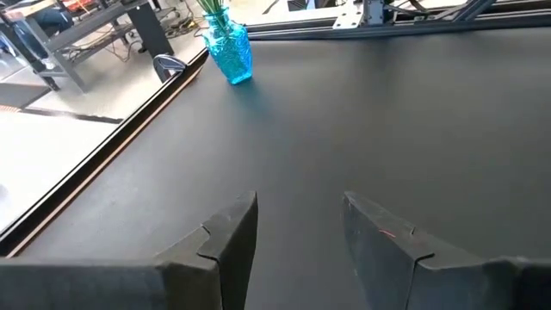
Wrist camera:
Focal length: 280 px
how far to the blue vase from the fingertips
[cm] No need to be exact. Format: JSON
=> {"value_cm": 43}
